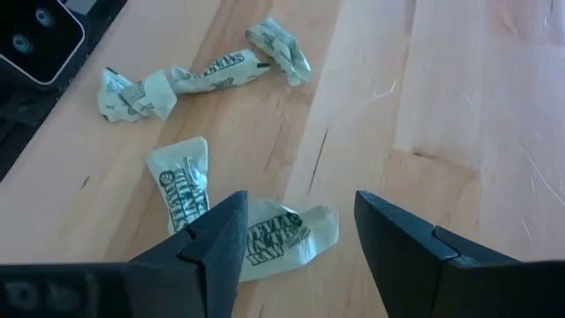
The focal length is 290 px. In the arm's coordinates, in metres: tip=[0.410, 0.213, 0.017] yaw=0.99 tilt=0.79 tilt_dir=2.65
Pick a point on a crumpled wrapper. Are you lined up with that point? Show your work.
Crumpled wrapper: pixel (282, 238)
Spot straight below the gripper: (308, 220)
Offset right in the picture ~ -0.012 m
Offset up in the picture ~ -0.009 m
Picture right, in the arm's axes = (cos(yaw), sin(yaw)) = (cos(0.99), sin(0.99)) = (0.549, 0.836)
Picture up, in the arm's axes = (-sin(yaw), cos(yaw)) = (-0.836, 0.549)
Move = offset right * picture right + offset up * picture up = -0.012 * (0.549, 0.836) + (-0.009) * (-0.836, 0.549) = (0.001, -0.015) m
New position = tip + move = (0.410, 0.213) + (0.001, -0.015) = (0.411, 0.198) m
Distance to move = sqrt(0.001**2 + (-0.015)**2) = 0.015 m
Lined up (within 0.02 m)? 0.015 < 0.02, so yes
